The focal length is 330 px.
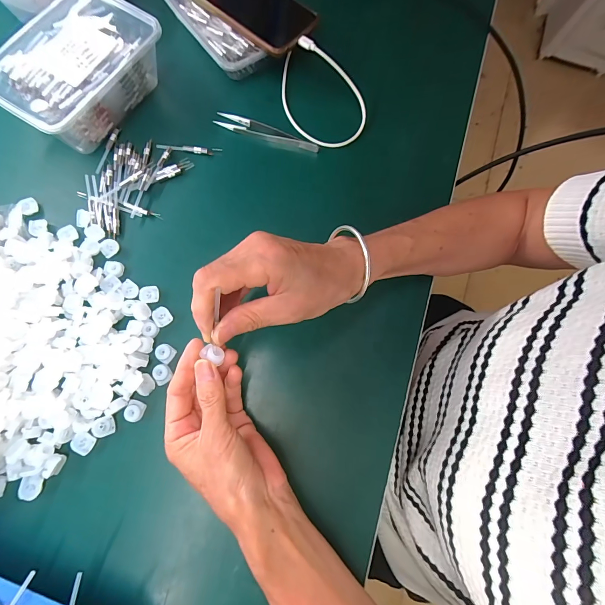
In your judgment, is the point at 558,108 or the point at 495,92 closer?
the point at 495,92

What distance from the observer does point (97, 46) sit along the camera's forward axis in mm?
312

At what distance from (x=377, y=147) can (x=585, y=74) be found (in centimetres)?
190.3

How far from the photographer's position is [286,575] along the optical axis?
225 mm

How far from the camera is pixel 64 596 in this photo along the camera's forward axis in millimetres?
244

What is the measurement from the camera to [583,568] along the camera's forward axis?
7.25 inches

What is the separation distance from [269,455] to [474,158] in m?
1.58

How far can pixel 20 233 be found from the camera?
1.012 feet

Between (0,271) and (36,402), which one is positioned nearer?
(36,402)

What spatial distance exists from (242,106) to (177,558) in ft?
1.52

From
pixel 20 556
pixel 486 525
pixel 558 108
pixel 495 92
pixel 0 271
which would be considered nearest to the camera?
pixel 486 525

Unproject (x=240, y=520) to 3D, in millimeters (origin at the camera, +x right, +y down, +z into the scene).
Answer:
(-42, 142, 215)

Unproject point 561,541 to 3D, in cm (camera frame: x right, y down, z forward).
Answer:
(13.8, 12.9, 19.6)

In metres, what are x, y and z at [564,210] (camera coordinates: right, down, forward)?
(0.208, -0.074, 0.282)

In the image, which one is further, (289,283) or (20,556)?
(20,556)

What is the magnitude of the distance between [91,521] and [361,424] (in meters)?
0.25

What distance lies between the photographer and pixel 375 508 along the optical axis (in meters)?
0.30

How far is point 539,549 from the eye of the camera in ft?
0.66

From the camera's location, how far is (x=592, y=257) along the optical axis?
279 millimetres

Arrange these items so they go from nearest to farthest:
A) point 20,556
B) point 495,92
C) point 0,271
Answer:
point 20,556 < point 0,271 < point 495,92

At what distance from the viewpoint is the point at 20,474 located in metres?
0.26

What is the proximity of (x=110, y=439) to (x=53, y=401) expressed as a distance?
0.06 m

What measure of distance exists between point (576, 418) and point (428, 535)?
212 millimetres
